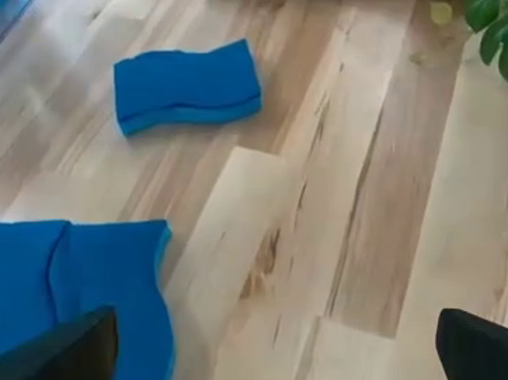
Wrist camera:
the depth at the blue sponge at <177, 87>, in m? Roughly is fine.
Approx. 0.33 meters
